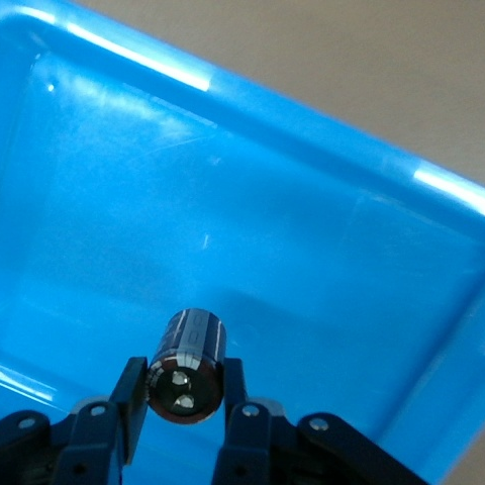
The estimate for the length of the capacitor is 50 mm.
The capacitor has a width of 27 mm.
Measured from the camera, the blue tray is 225 mm away.
